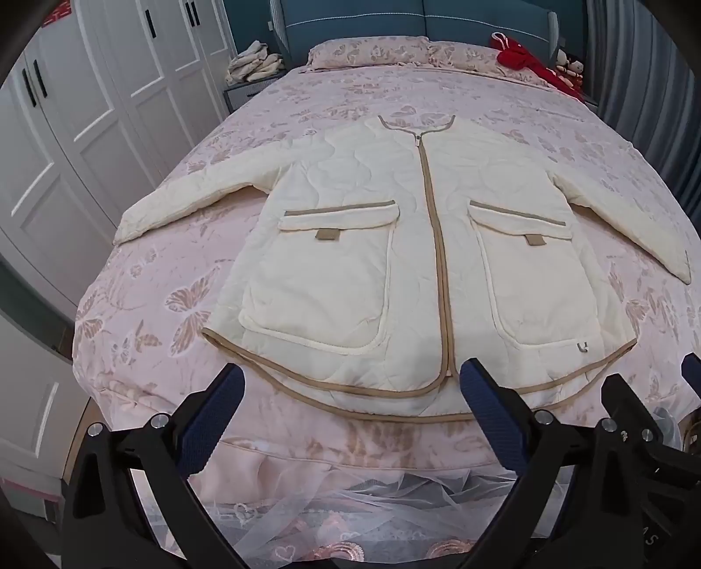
how far away is the bed seen at (333, 93) from the cream quilted jacket seen at (386, 227) -> I get 776 mm.
Work out how far the cream quilted jacket seen at (386, 227) is from the camera's viewpoint. -> Estimated at 326 mm.
How much farther away does the bed seen at (333, 93) sit than pixel (458, 283)? -> Approximately 519 mm.
How much more depth does pixel (462, 124) have than pixel (265, 282)? -> By about 191 mm.
